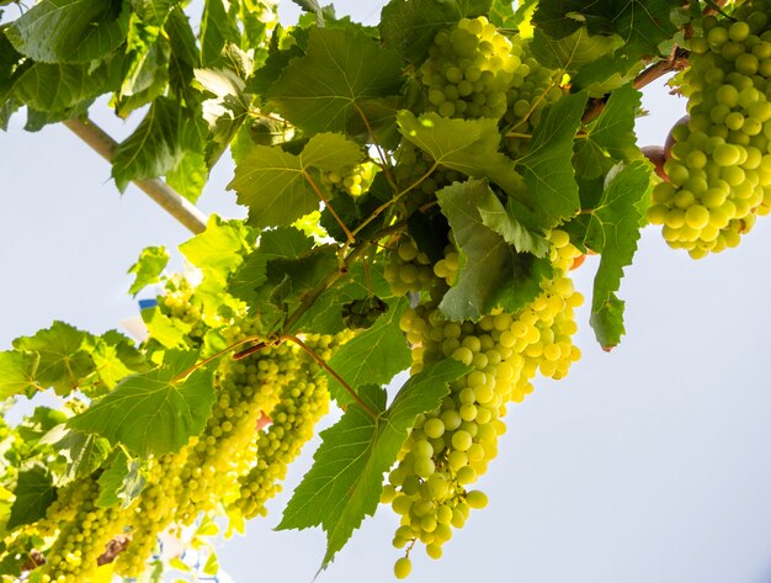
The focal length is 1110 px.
**Quick question, how long is the green grape @ (474, 398) in mm? Digits only.**
256

**Give me the depth of the vine leaf @ (363, 455). Report lengths in mm. Digits only.**
831

